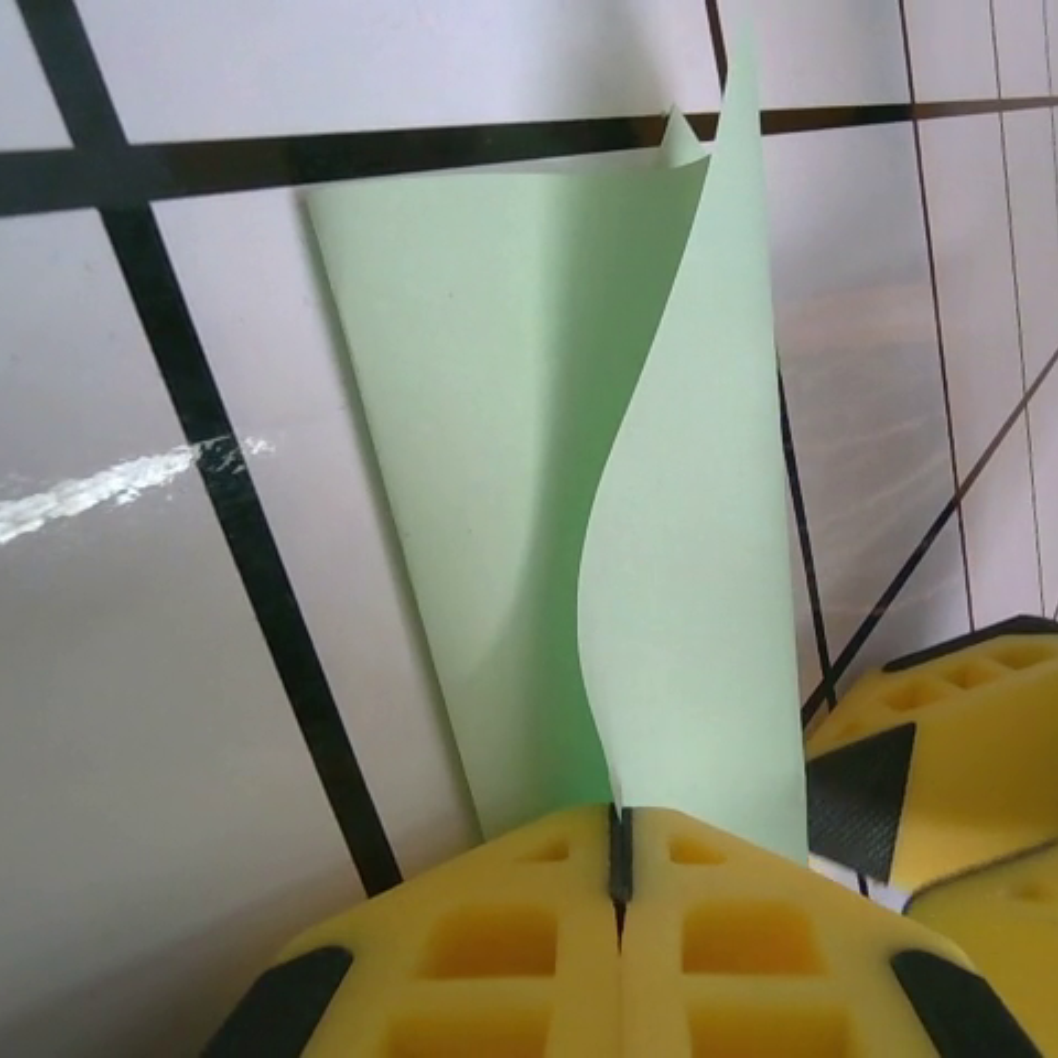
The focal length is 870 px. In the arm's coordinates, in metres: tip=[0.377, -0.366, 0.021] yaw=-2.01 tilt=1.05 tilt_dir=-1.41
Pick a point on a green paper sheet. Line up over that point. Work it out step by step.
Green paper sheet: at (560, 331)
Spot straight below the gripper: (544, 835)
Offset right in the picture ≈ 0.000 m
Offset up in the picture ≈ 0.059 m
Picture right, in the arm's axes = (cos(yaw), sin(yaw)) = (cos(-2.01), sin(-2.01)) = (-0.425, -0.905)
Picture up, in the arm's axes = (-sin(yaw), cos(yaw)) = (0.905, -0.425)
Move = offset right · picture right + offset up · picture up = 0.000 · (-0.425, -0.905) + 0.059 · (0.905, -0.425) = (0.053, -0.025) m
Goal = tip + move = (0.377, -0.366) + (0.053, -0.025) = (0.430, -0.391) m
Length of the move = √(0.053² + (-0.025)²) = 0.059 m
Lined up before moving (within 0.02 m)? 0.059 ≥ 0.02, so no
